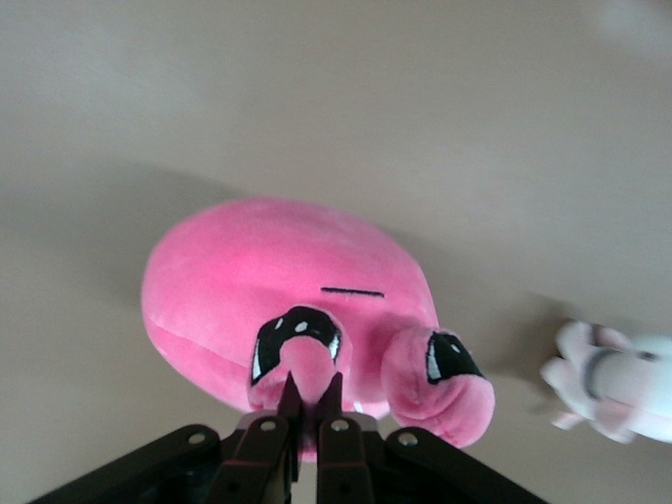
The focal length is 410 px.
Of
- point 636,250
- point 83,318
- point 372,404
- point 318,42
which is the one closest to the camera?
point 372,404

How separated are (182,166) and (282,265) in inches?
10.43

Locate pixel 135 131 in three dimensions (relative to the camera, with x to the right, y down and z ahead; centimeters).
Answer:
(-20.3, -12.5, 40.4)

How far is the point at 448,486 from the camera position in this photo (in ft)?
0.302

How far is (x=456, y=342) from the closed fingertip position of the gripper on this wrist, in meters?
0.071

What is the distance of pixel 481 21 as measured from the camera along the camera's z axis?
43.0 centimetres

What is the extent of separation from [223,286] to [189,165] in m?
0.251

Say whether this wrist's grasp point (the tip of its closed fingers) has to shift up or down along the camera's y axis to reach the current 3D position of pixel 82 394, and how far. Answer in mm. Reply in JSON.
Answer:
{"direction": "down", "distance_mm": 95}

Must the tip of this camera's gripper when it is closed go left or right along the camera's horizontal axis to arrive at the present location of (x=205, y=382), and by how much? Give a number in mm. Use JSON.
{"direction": "left", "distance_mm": 61}

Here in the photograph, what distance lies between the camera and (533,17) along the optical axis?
43.8 centimetres

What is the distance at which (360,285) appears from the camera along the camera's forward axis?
20.9 centimetres

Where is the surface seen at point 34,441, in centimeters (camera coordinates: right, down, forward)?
(-35.2, 21.3, 46.6)

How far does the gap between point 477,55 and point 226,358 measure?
412 mm

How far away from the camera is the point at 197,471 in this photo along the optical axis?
0.106 m

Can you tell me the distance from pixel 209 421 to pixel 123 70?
0.399m

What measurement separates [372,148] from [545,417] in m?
0.454

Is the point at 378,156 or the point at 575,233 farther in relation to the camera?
the point at 575,233

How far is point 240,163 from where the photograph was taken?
42.7 centimetres

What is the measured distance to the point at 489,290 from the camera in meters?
0.512

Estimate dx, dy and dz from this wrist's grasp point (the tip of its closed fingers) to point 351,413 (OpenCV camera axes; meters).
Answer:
(0.014, -0.012, -0.034)

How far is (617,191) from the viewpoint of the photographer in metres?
0.507

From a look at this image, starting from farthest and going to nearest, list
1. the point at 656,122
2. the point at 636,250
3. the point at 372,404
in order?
the point at 636,250 → the point at 656,122 → the point at 372,404

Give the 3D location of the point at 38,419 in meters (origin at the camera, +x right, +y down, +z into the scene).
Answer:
(-0.343, 0.186, 0.460)

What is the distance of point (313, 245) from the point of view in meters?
0.218

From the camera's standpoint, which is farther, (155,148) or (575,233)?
(575,233)

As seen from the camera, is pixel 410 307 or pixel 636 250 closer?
pixel 410 307

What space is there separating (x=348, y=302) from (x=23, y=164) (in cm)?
38.4
